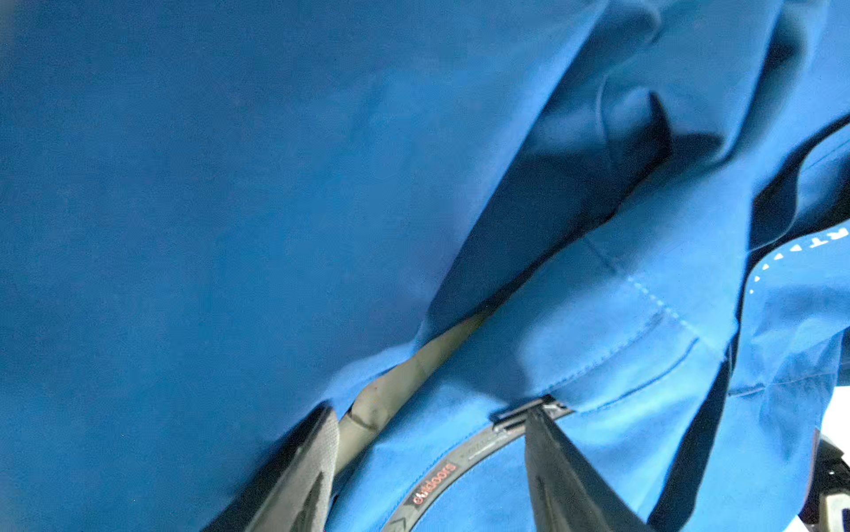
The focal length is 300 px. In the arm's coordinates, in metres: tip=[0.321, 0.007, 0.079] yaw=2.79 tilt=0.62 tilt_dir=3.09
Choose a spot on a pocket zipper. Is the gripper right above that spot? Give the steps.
Pocket zipper: pixel (442, 475)
Where the gripper would land: (419, 414)
Offset right in the picture ≈ 0.008 m
Offset up in the picture ≈ -0.028 m
Picture right, in the arm's axes = (cos(yaw), sin(yaw)) = (cos(2.79), sin(2.79)) = (-0.939, 0.344)
Picture up, in the arm's axes = (-sin(yaw), cos(yaw)) = (-0.344, -0.939)
Move = offset right · picture right + offset up · picture up = 0.008 · (-0.939, 0.344) + (-0.028) · (-0.344, -0.939) = (0.002, 0.029) m
New position = tip + move = (0.321, 0.007) + (0.002, 0.029) = (0.323, 0.036) m
Distance to move = √(0.002² + 0.029²) = 0.029 m
Lined up (within 0.02 m)? 0.029 ≥ 0.02, so no
